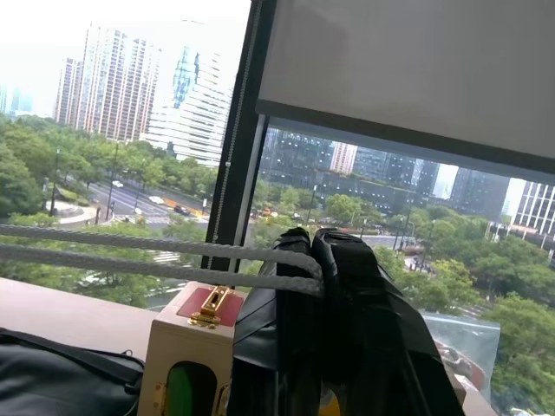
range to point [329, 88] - 71.9 cm
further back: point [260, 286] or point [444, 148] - point [444, 148]
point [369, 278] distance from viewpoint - 6.8 cm
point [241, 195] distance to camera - 79.9 cm
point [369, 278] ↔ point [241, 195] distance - 73.7 cm
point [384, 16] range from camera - 68.8 cm
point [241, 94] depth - 76.6 cm
